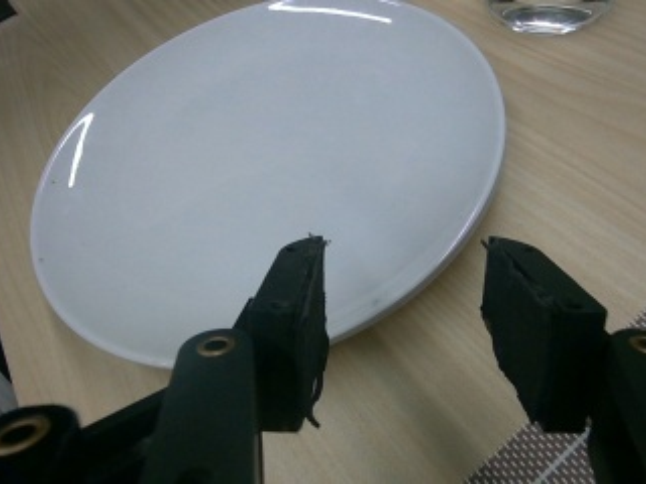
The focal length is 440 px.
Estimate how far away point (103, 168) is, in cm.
20.6
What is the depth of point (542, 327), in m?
0.072
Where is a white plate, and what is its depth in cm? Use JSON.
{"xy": [303, 122], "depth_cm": 21.2}
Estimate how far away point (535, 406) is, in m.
0.076
